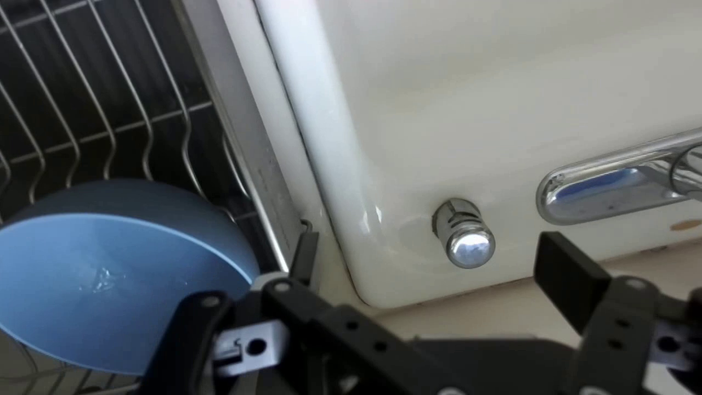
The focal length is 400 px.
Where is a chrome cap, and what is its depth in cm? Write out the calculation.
Location: (463, 233)
Edge pixels: (444, 201), (481, 265)
Size in pixels = sqrt((481 - 444)**2 + (265 - 201)**2) = 74 px
Physical size ~ 6.4 cm
Distance = focal length * physical size / size in pixels = 400 * 6.4 / 74 = 34.6 cm
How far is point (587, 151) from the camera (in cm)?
34.9
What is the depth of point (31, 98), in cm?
29.4
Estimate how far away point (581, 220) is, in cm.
36.5
